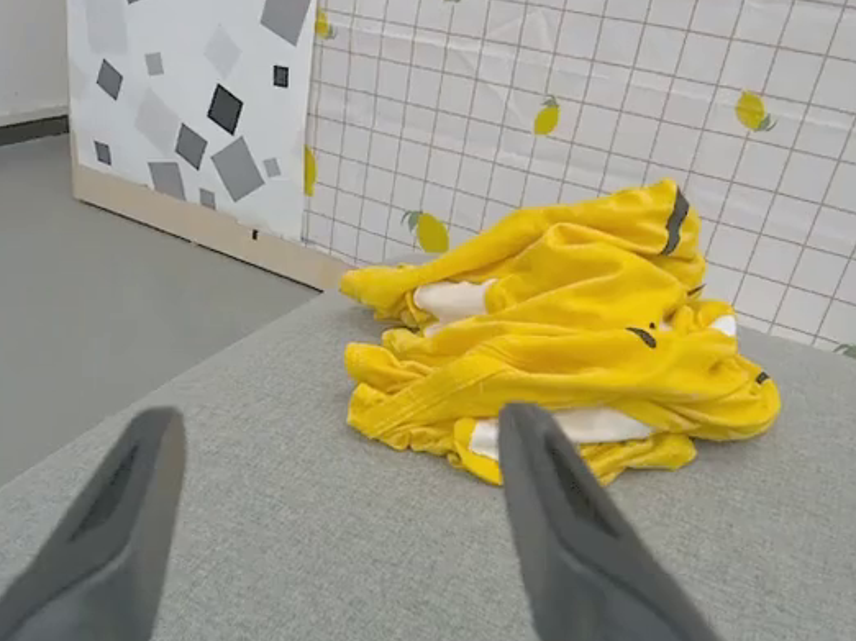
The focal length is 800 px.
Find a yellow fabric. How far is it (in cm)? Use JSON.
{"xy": [602, 335], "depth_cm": 33.0}
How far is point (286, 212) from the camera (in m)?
1.299
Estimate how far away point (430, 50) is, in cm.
106.2
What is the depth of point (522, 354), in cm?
33.5
